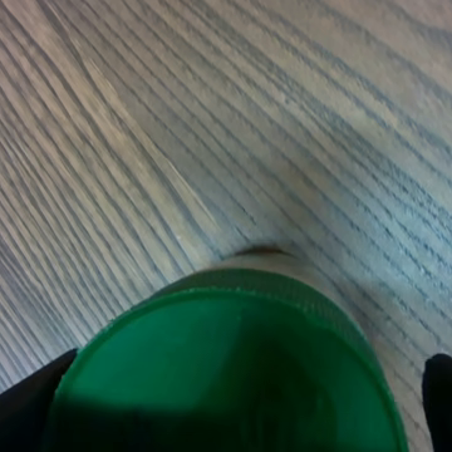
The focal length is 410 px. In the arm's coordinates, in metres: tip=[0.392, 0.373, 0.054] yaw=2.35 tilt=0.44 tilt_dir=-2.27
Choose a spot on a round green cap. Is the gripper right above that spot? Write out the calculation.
Round green cap: pixel (230, 369)
Where the gripper would land: (269, 373)
Offset right in the picture ≈ -0.006 m
Offset up in the picture ≈ 0.010 m
Picture right, in the arm's axes = (cos(yaw), sin(yaw)) = (cos(2.35), sin(2.35)) = (-0.703, 0.711)
Picture up, in the arm's axes = (-sin(yaw), cos(yaw)) = (-0.711, -0.703)
Move = offset right * picture right + offset up * picture up = -0.006 * (-0.703, 0.711) + 0.010 * (-0.711, -0.703) = (-0.003, -0.011) m
New position = tip + move = (0.392, 0.373) + (-0.003, -0.011) = (0.389, 0.362) m
Distance to move = sqrt((-0.003)^2 + (-0.011)^2) = 0.011 m
Lined up (within 0.02 m)? 0.011 < 0.02, so yes
